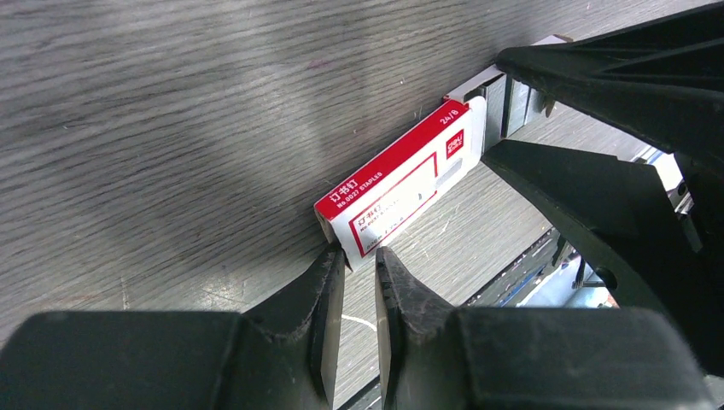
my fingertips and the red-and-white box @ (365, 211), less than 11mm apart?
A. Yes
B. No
B.
